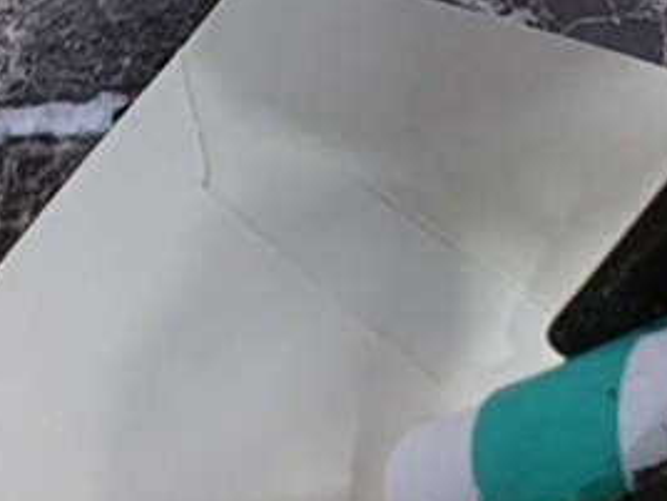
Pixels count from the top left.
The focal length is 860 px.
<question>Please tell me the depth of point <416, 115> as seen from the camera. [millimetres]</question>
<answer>131 millimetres</answer>
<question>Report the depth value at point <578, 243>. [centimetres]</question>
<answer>13.4 centimetres</answer>
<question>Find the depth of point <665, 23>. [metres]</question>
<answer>0.171 metres</answer>
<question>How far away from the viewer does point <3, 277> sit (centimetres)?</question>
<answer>10.0 centimetres</answer>
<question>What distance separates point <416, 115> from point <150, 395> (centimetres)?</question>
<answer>6.0 centimetres</answer>
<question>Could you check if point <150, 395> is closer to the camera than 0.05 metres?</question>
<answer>No</answer>
